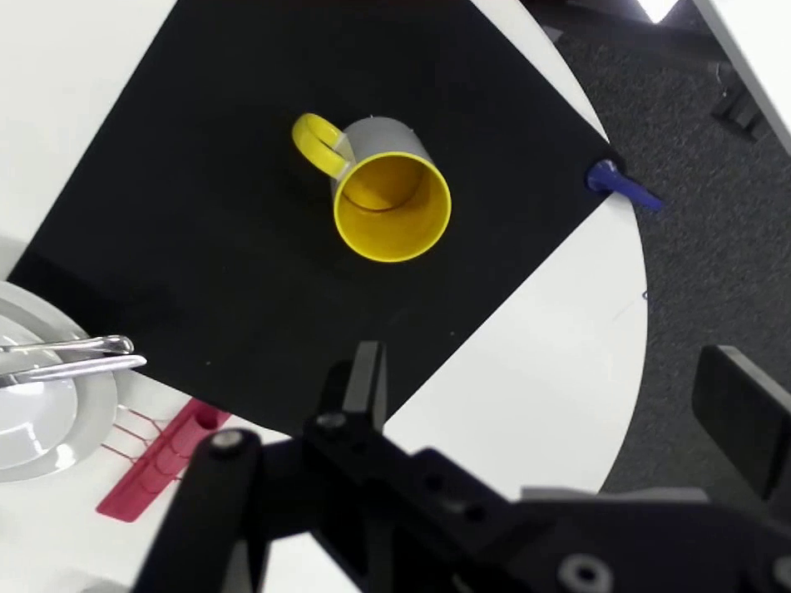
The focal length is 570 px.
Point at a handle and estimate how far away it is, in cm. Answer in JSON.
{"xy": [119, 363], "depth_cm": 48.6}
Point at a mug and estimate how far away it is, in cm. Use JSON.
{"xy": [388, 182], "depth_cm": 48.1}
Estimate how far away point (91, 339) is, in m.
0.472
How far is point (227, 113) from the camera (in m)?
0.434
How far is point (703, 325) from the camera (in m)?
1.662
